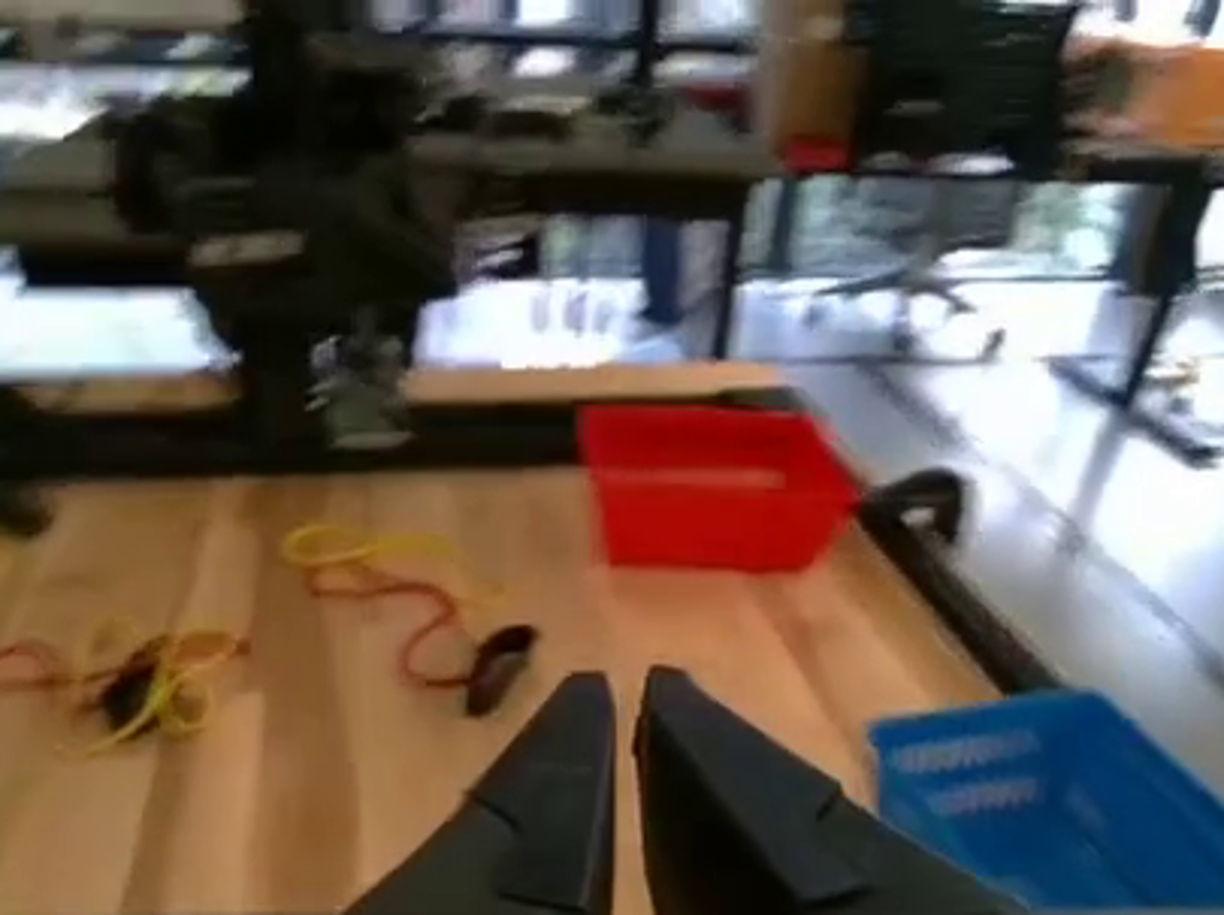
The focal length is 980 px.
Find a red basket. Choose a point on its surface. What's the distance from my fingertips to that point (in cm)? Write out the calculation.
Where the fingertips would meet: at (637, 714), depth ≈ 10.9 cm
Red basket: at (720, 487), depth ≈ 54.4 cm
Ahead = object depth - fingertip depth = 54.4 - 10.9 = 43.5 cm
Right of the fingertips ≈ 8.9 cm
Down from the fingertips ≈ -5.1 cm
Straight-line distance = √(ahead² + right² + down²) = √(43.5² + 8.9² + (-5.1)²) = 44.7 cm
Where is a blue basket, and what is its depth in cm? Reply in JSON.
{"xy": [1029, 783], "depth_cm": 41.4}
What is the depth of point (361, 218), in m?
0.43
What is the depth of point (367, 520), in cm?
60.5
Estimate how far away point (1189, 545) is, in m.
2.34
